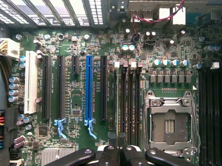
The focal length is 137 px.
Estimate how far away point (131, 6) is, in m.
0.179
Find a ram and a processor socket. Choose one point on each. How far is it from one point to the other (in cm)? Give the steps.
Ram: at (115, 104), depth: about 20.0 cm
Processor socket: at (170, 125), depth: about 19.8 cm
Difference in the image plane: about 8.5 cm
Depth difference = 20.0 - 19.8 = 0.2 cm
Straight-line distance = sqrt(difference in the image plane^2 + depth difference^2) = sqrt(8.5^2 + 0.2^2) = 8.5 cm
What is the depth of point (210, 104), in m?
0.200
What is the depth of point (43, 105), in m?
0.192
